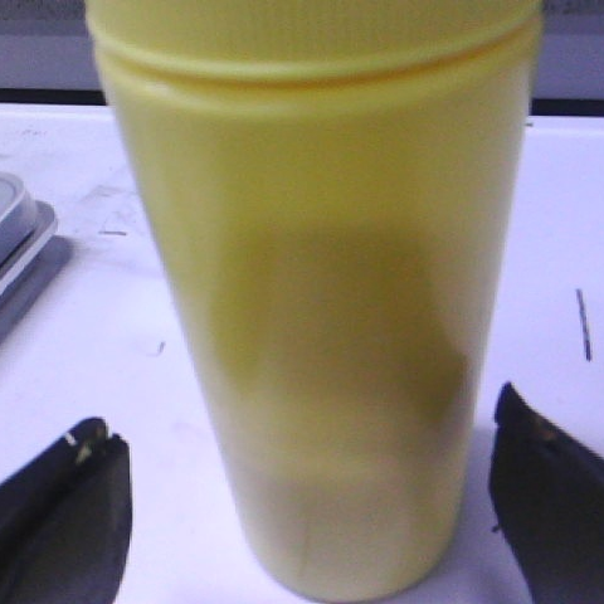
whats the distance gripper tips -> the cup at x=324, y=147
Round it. Approx. 7 centimeters
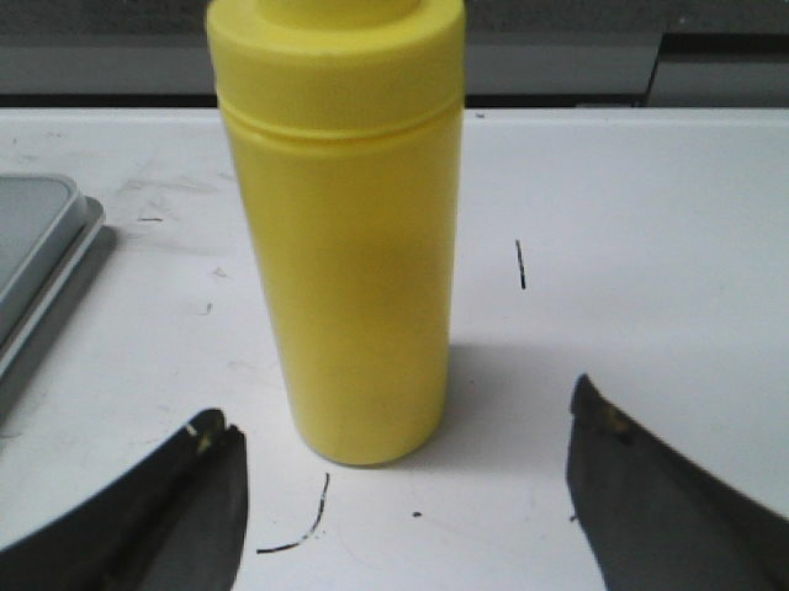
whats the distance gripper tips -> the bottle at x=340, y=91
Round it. Approx. 7 centimeters
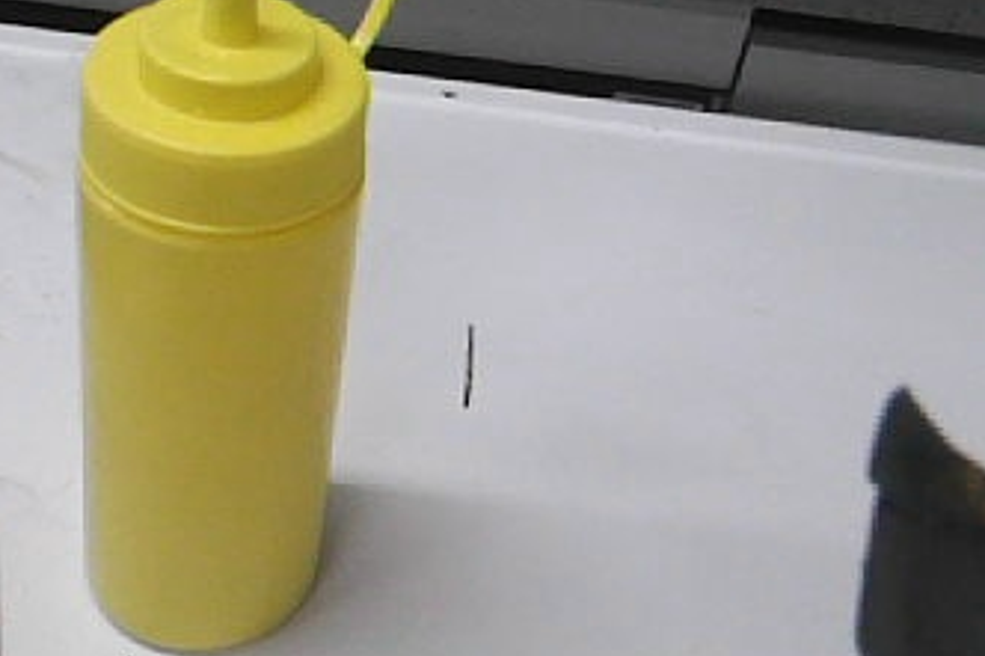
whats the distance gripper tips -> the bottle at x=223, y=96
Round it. Approx. 18 centimeters
